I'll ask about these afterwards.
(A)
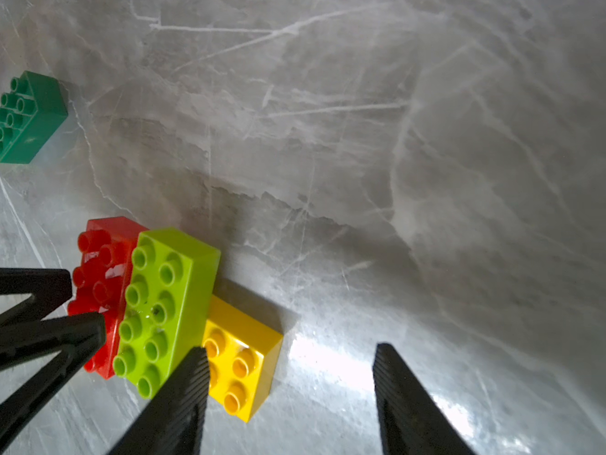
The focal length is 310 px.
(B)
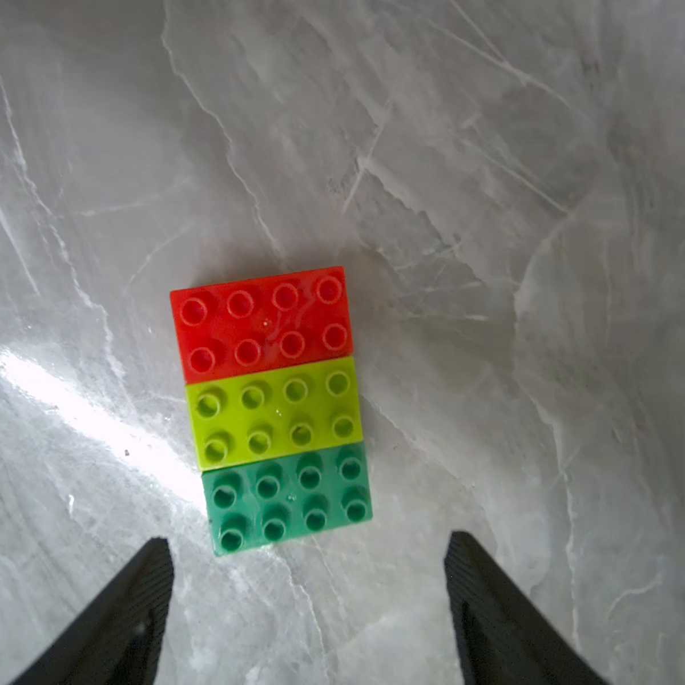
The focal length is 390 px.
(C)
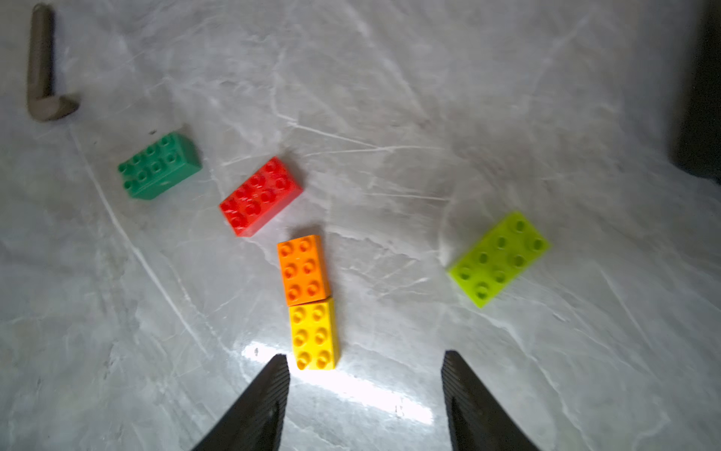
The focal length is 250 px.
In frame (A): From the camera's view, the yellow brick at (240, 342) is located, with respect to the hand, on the left.
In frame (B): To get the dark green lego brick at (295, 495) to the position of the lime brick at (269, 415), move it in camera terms 1.0 centimeters to the left, 3.0 centimeters up and 0.5 centimeters back.
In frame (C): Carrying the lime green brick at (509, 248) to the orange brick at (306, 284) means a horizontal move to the left in the frame.
